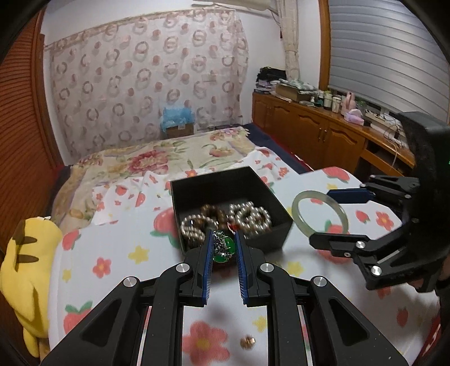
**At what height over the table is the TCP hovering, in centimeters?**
~9.3 cm

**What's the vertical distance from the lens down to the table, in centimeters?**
~20.4 cm

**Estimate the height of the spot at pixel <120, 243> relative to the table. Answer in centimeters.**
~0.0 cm

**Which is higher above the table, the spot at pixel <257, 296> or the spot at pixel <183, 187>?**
The spot at pixel <257, 296>

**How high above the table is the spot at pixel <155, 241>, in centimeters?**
~0.0 cm

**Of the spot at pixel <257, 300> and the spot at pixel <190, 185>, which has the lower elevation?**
The spot at pixel <190, 185>

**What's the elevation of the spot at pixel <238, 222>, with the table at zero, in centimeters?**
~2.2 cm

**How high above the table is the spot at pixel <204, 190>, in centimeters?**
~3.1 cm

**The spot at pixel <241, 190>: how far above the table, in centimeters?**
~1.7 cm

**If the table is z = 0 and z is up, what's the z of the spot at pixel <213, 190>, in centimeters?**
~2.7 cm

